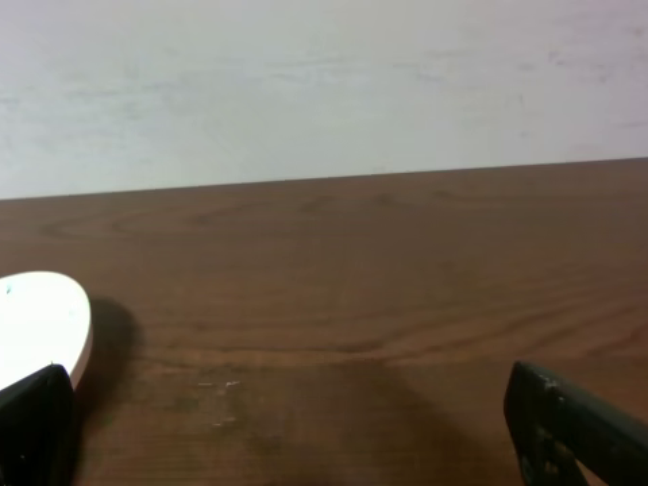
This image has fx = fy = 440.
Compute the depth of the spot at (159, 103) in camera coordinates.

54.9 centimeters from the camera.

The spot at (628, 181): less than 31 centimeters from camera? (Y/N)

N

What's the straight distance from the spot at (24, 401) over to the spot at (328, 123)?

About 54.3 centimeters.

